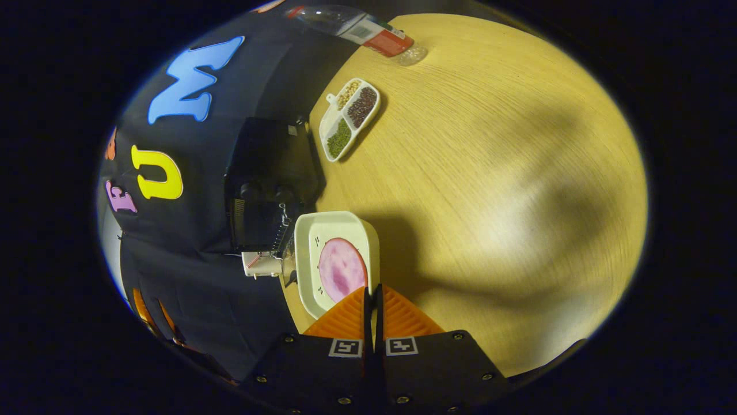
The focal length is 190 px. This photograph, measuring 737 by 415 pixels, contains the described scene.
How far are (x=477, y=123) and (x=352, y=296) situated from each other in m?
0.198

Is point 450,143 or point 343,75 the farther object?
point 343,75

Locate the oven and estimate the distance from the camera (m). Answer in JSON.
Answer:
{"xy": [270, 184], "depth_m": 0.295}

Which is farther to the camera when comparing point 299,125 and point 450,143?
point 299,125

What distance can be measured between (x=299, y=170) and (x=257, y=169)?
0.278 feet

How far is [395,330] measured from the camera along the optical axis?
0.080 metres

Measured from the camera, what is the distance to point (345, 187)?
30.1 cm

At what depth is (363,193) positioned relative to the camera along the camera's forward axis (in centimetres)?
26.0

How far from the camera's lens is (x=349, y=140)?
0.865 ft

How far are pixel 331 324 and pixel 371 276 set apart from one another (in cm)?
5.5

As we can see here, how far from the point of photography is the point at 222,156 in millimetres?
523

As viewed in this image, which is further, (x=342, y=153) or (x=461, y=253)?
(x=342, y=153)

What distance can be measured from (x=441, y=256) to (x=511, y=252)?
0.067m

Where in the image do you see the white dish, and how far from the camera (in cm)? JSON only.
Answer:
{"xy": [308, 265], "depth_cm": 26.7}

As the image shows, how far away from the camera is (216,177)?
57.4 cm

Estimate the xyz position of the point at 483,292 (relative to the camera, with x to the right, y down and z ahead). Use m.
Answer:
(0.097, 0.078, 0.122)

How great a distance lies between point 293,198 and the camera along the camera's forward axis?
338 mm

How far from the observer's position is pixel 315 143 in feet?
1.382

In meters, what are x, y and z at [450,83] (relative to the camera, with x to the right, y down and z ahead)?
(0.091, -0.164, 0.145)
